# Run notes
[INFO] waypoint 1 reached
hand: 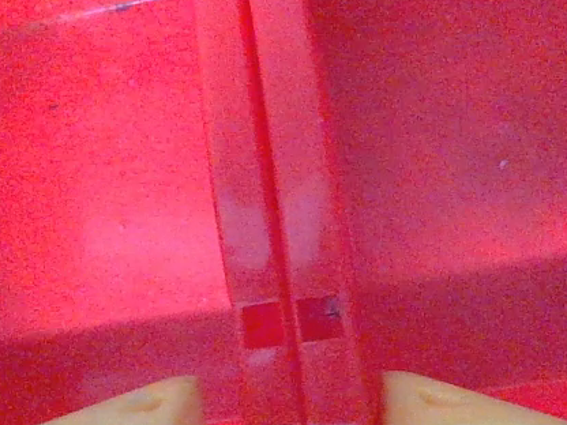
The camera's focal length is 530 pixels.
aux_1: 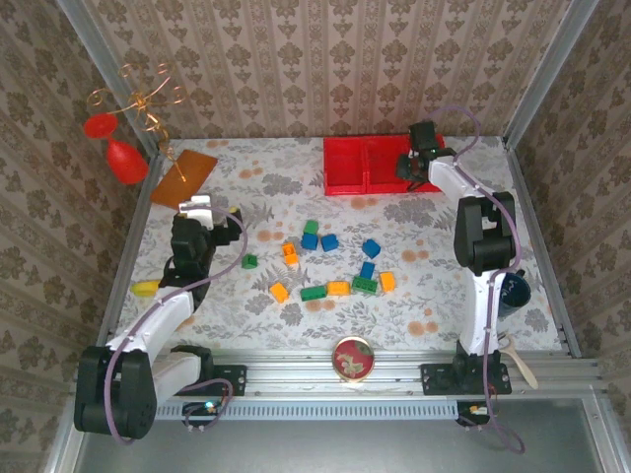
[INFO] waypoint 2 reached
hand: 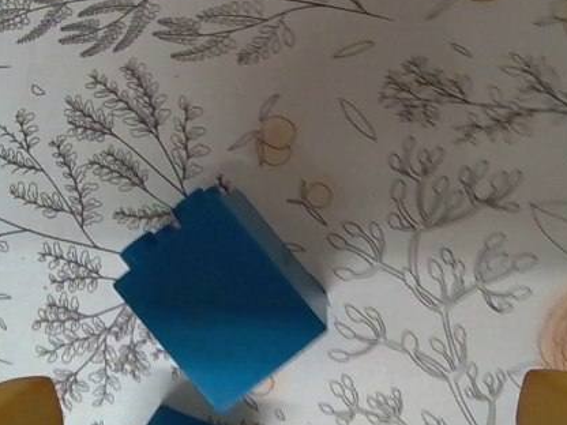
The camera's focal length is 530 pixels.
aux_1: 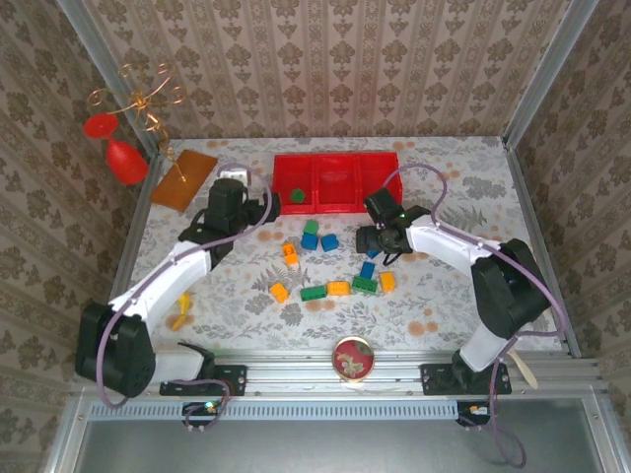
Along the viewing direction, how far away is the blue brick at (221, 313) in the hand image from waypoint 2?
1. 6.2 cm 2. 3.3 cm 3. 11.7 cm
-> 3
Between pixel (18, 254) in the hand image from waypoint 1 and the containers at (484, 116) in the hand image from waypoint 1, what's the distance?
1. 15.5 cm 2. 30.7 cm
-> 1
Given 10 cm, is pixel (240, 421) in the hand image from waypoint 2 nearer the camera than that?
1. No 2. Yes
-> 1
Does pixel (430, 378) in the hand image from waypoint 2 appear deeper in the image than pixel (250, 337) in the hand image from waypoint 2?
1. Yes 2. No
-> 1
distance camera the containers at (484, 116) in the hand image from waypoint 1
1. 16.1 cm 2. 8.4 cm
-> 1
